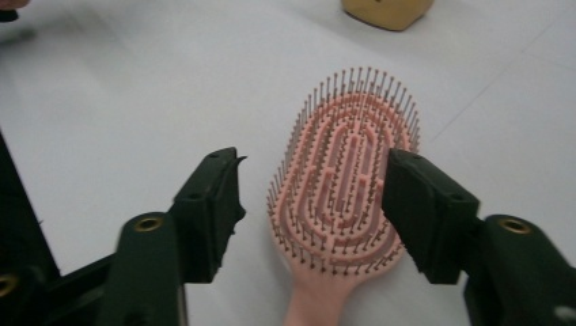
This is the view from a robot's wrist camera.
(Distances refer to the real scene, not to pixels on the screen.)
dist point [288, 98] to point [137, 193] ... 122 millimeters
farther one between point [573, 178] and point [396, 177] ... point [573, 178]
estimated 3D distance, point [573, 178] to point [396, 177] ... 148 millimeters
proximity winner point [288, 98] vs point [303, 140] ... point [303, 140]
more distant: point [174, 151] or point [69, 45] ... point [69, 45]
distance camera to point [137, 193] ... 181 millimeters
dist point [303, 140] to point [69, 45] ... 263 millimeters
